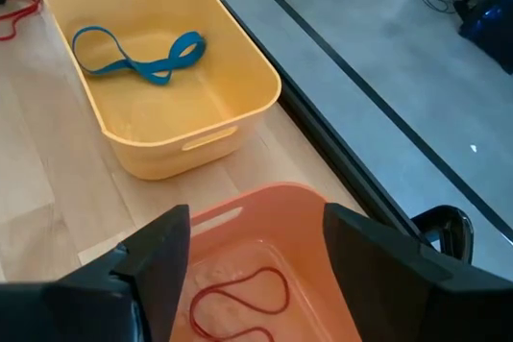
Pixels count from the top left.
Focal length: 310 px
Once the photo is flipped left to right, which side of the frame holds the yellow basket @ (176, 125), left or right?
Right.
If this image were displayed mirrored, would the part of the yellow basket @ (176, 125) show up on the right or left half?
Right.
